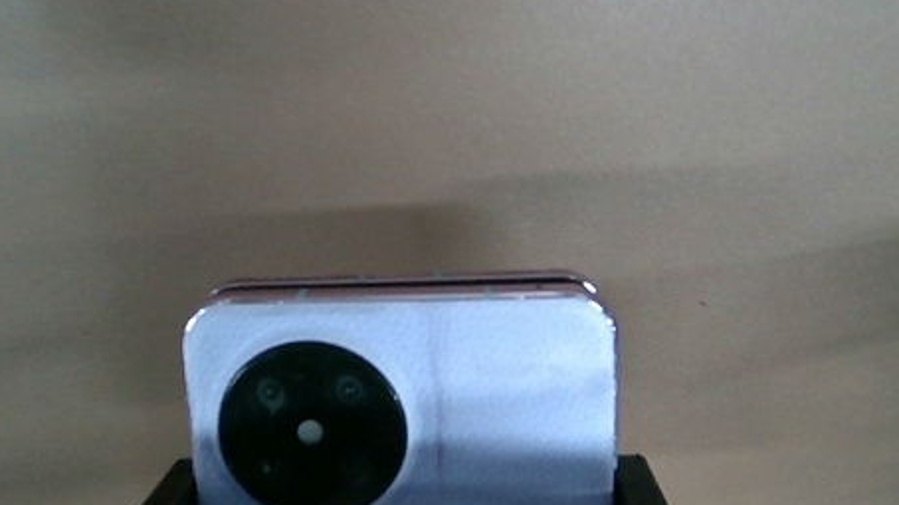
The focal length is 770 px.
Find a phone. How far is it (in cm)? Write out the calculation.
Position in the image: (406, 434)
Edges: (195, 472), (612, 472)
Span in pixels = 612 - 195 = 417 px
Real span ≈ 7.2 cm
Depth = focal length · real span / span in pixels = 770 · 7.2 / 417 = 13.3 cm
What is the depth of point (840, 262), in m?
0.21
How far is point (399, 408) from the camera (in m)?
0.13
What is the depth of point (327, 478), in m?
0.13
